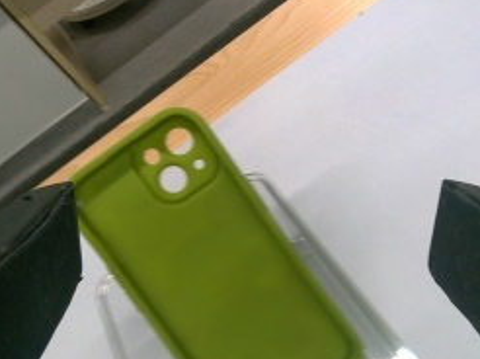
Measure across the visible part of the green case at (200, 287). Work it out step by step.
True size ~ 7.2 cm
Edge pixels: (152, 322), (279, 232)
Size in the image = sqrt((279 - 152)**2 + (322 - 232)**2) = 156 px
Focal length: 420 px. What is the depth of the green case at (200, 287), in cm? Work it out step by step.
Distance from the camera = focal length * true size / size in the image = 420 * 7.2 / 156 = 19.4 cm
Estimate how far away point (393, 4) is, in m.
0.32
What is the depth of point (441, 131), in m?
0.25
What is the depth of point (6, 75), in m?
1.23
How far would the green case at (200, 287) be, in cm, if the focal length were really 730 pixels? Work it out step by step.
Distance from the camera = focal length * true size / size in the image = 730 * 7.2 / 156 = 33.7 cm
